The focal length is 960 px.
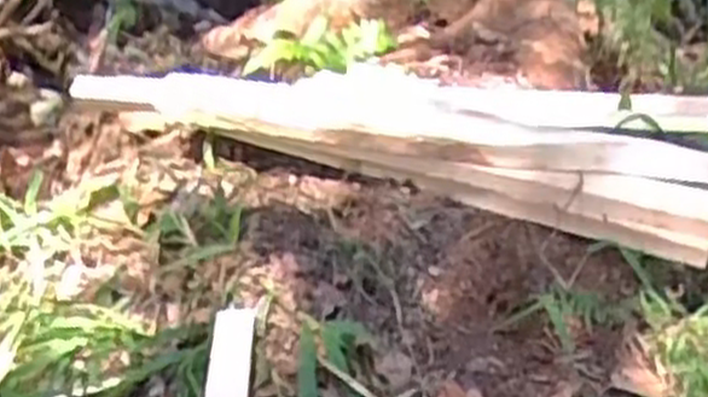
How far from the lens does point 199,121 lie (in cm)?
123.1

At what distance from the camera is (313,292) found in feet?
3.27

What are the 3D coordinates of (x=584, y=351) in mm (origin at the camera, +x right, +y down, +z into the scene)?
(232, 155, 975)

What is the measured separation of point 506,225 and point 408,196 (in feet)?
0.40

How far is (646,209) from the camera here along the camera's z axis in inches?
41.46

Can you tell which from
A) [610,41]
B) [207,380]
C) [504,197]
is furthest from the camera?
[610,41]

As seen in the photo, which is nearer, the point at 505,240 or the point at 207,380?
the point at 207,380

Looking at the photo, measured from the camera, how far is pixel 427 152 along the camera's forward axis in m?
1.10

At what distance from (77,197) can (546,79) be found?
2.400ft

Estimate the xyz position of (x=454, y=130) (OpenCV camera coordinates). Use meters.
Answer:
(0.121, -0.081, 1.154)

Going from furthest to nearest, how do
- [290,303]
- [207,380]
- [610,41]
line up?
[610,41] → [290,303] → [207,380]

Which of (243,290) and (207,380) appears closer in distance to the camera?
(207,380)

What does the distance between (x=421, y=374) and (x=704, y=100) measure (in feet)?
2.03

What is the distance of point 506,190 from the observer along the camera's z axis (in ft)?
3.59

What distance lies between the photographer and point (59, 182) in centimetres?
199.6

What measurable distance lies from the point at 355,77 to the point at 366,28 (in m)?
0.16

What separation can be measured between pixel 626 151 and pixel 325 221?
0.35 meters

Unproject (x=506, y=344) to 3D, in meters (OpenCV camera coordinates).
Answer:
(0.155, 0.148, 0.981)

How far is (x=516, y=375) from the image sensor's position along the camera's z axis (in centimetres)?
95.0

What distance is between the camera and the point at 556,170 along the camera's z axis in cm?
107.3

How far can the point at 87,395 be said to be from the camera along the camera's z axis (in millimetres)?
925

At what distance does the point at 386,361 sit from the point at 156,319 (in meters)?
0.25
